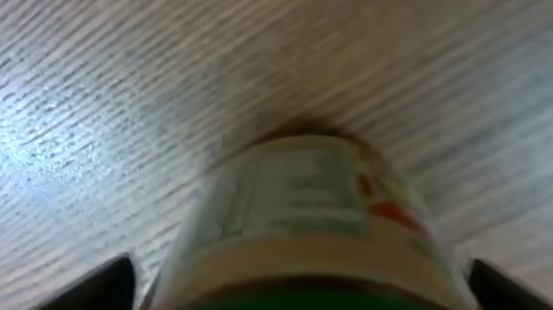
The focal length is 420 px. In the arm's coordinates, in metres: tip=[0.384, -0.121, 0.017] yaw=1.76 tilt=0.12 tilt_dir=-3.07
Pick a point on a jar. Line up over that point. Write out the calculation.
Jar: pixel (304, 216)
Going straight down, the gripper lands at: (298, 218)
Offset right in the picture ≈ 0.001 m
Offset up in the picture ≈ 0.024 m
Picture right, in the arm's axes = (cos(yaw), sin(yaw)) = (cos(1.76), sin(1.76)) = (-0.188, 0.982)
Picture up, in the arm's axes = (-sin(yaw), cos(yaw)) = (-0.982, -0.188)
Move = offset right * picture right + offset up * picture up = 0.001 * (-0.188, 0.982) + 0.024 * (-0.982, -0.188) = (-0.024, -0.004) m
Goal = tip + move = (0.384, -0.121) + (-0.024, -0.004) = (0.360, -0.125) m
Distance to move = sqrt((-0.024)^2 + (-0.004)^2) = 0.024 m
Lined up before the move (within 0.02 m)? 0.024 >= 0.02, so no
